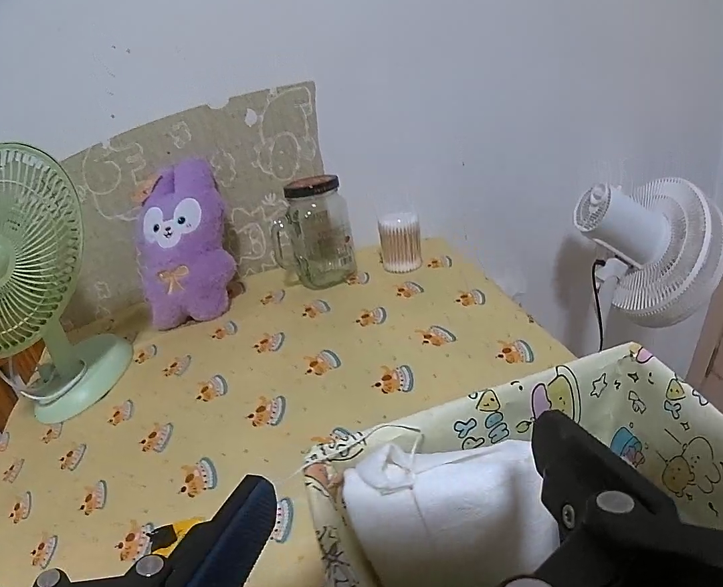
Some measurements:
hey which is further back, point (293, 92) or point (523, 486)
It would be point (293, 92).

How far into the scene is point (610, 354), counting from the camera? A rough figure will do.
20 cm, roughly.

Let me know the depth of point (564, 118). A rough figure will do.
I'd estimate 65 cm.

Could you check which is nearer to the camera, point (197, 194) or point (400, 393)?
Point (400, 393).

What is the Euclidean distance between point (566, 435) and point (400, 393)? A rough figure will do.
Estimated: 27 cm.

What's the distance between point (610, 354) and point (523, 486)? A rough figure will do.
Approximately 11 cm.

From the camera, how far is point (566, 435)? A rough figure will do.
Roughly 8 cm.

